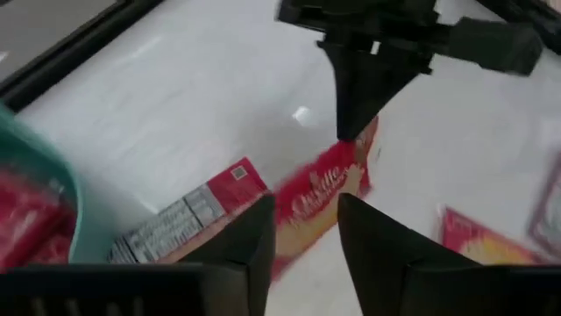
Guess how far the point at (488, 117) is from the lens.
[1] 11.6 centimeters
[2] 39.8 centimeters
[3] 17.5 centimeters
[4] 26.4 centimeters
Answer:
2
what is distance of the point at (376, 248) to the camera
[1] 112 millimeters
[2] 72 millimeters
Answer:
2
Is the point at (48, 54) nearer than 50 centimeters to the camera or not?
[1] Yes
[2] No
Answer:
1
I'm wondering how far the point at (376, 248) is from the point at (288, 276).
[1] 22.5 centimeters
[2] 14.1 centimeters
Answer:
1
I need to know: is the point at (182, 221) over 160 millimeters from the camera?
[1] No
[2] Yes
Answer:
2
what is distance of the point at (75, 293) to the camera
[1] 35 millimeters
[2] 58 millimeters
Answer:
1
